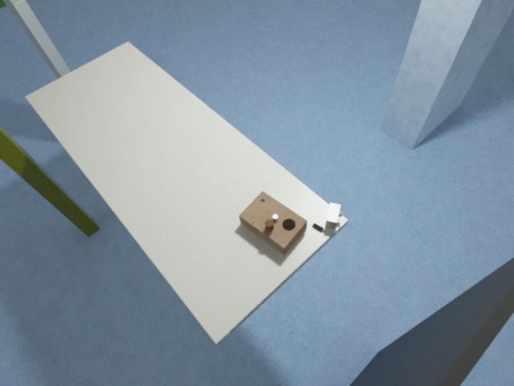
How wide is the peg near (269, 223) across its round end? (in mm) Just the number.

25

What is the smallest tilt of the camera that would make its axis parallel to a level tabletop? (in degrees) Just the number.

57

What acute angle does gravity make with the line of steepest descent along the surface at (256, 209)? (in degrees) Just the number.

90

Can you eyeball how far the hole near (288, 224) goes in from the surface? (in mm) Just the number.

37

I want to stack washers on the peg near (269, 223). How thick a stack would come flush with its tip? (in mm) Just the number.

30

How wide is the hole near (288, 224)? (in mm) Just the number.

41

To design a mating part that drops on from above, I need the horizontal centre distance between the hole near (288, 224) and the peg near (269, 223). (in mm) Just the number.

59

